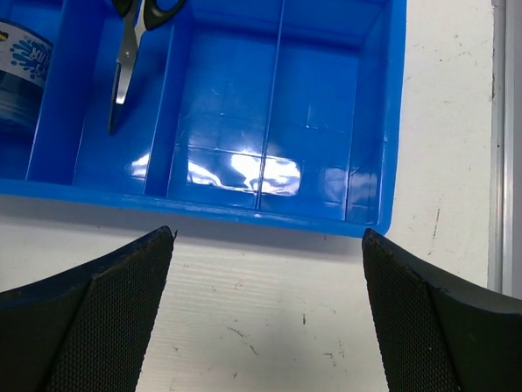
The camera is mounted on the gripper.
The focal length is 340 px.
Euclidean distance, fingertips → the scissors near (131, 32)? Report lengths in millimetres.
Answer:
211 millimetres
